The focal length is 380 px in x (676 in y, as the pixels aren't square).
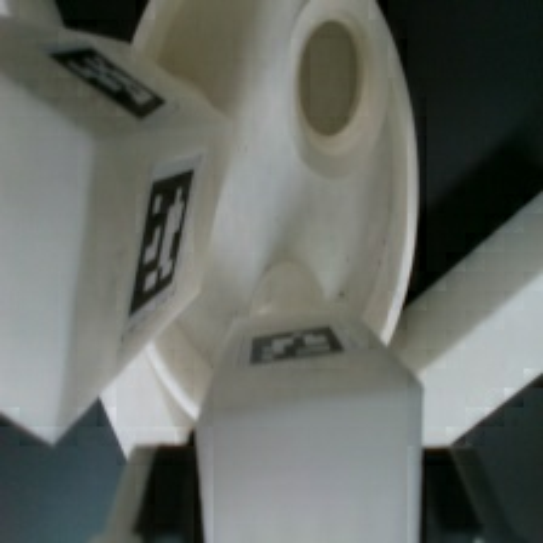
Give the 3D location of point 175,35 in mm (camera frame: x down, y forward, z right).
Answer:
(-47, 137, -36)

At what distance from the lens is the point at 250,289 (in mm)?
155

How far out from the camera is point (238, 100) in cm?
14.2

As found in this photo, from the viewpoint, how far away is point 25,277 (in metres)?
0.070

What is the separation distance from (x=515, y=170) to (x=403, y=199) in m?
0.056

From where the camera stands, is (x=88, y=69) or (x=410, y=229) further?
(x=410, y=229)

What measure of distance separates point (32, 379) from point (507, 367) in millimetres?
139

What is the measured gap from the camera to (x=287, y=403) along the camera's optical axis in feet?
0.177

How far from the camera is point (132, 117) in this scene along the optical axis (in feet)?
0.270

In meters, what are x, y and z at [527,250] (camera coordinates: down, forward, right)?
(-0.003, 0.136, 0.089)

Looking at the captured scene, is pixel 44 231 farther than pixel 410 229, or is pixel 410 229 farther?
pixel 410 229

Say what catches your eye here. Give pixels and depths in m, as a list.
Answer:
- top-tagged leg (304,425): 0.054 m
- side-tagged leg (110,231): 0.075 m

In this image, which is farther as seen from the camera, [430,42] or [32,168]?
[430,42]

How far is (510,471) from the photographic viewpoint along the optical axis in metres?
0.177

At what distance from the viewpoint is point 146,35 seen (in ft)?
0.392

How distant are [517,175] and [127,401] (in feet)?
0.519

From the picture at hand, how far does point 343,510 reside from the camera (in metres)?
0.063

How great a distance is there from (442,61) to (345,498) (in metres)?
0.118
